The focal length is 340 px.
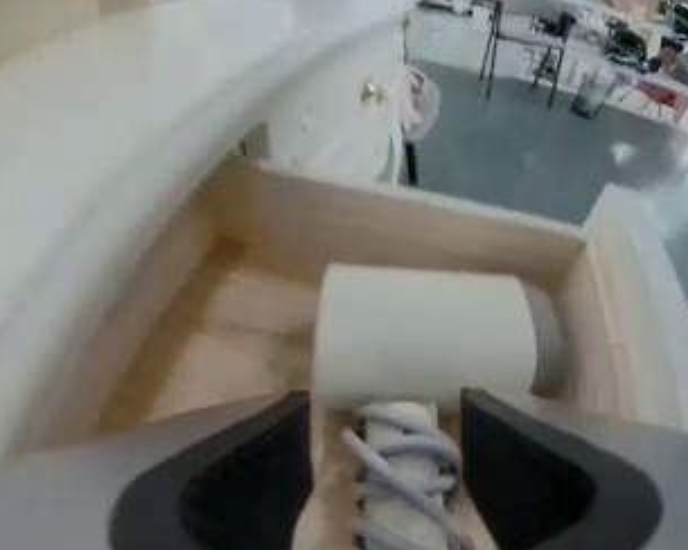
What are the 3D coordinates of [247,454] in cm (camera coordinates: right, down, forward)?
(-2.4, 4.4, 8.1)

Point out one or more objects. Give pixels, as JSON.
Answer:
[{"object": "open drawer", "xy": [413, 226]}, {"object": "hair dryer", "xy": [422, 327]}]

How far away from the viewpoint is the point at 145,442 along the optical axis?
75 millimetres

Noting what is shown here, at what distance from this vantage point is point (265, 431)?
3.44 inches

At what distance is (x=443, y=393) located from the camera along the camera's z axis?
6.10 inches

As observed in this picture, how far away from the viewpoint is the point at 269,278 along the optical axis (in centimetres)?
26.8

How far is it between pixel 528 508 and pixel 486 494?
0.080ft

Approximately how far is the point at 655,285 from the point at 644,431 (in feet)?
0.32

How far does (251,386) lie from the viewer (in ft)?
0.72

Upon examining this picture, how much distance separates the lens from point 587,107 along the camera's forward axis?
5.820ft

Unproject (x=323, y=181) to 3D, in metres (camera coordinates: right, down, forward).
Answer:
(-0.014, -0.059, 0.210)

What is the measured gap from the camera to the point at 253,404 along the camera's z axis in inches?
3.95

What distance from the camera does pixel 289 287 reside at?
0.864 feet
